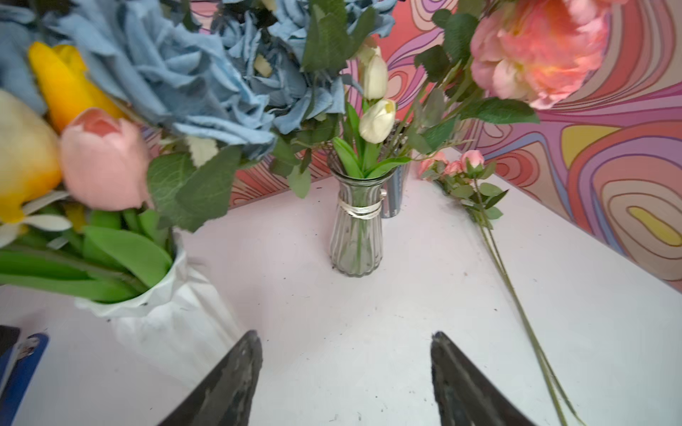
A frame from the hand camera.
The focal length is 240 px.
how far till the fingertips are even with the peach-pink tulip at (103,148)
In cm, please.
About 3.8 cm.
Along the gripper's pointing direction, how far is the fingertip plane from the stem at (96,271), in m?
About 0.049 m.
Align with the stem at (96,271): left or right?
Left.
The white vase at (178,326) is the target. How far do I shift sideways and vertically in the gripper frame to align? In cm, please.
12.3 cm left, then 6.6 cm down.
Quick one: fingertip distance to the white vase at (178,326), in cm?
About 15.2 cm.
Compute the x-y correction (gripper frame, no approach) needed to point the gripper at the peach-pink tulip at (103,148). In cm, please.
10.1 cm left, then 6.4 cm up.
